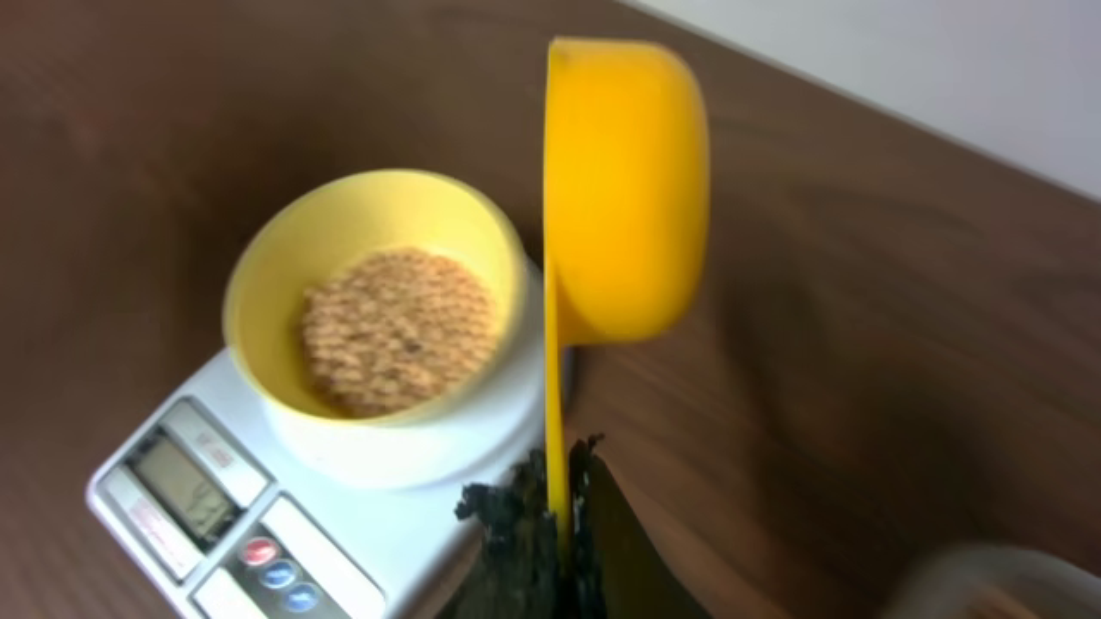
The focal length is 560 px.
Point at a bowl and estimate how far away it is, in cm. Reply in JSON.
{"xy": [384, 208], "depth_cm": 26.6}
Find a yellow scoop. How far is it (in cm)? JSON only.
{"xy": [625, 148], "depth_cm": 10.0}
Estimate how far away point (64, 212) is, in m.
0.350
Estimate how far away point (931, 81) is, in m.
0.362
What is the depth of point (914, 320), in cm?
31.3
